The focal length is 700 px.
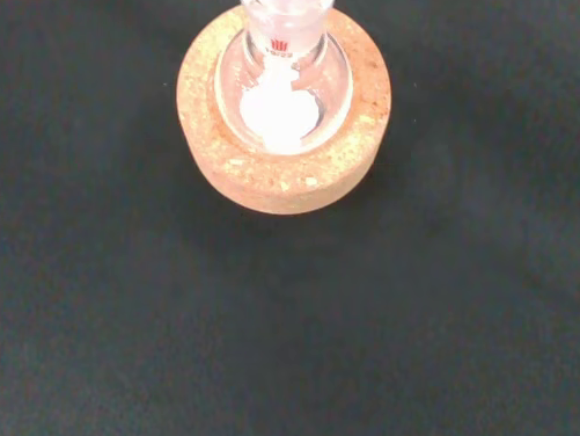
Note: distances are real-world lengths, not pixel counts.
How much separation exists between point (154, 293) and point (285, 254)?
52 millimetres

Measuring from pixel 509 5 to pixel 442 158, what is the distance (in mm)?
78

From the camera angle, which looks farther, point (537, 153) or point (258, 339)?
point (537, 153)

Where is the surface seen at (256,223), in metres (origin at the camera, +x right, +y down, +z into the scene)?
(-0.013, 0.002, 0.277)

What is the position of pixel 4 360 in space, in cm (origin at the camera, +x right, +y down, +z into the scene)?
(-10.4, 5.2, 26.1)

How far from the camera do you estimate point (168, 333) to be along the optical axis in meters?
0.265

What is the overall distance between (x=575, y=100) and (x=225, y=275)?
0.162 meters

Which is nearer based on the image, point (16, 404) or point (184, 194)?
point (16, 404)

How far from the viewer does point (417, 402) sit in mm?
260

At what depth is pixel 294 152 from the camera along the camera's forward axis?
0.837ft

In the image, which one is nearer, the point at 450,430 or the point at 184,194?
the point at 450,430

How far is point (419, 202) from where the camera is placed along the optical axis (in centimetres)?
28.1

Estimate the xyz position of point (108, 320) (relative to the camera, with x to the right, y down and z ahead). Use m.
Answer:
(-0.068, 0.038, 0.266)

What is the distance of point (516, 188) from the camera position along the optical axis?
0.931 ft

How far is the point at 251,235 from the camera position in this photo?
10.86 inches

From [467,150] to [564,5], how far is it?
0.082 meters

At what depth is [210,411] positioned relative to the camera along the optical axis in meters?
0.257

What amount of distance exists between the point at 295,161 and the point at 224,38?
0.055 m

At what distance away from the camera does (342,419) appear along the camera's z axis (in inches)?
10.15

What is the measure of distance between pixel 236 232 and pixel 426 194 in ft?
0.254

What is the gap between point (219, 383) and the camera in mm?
260
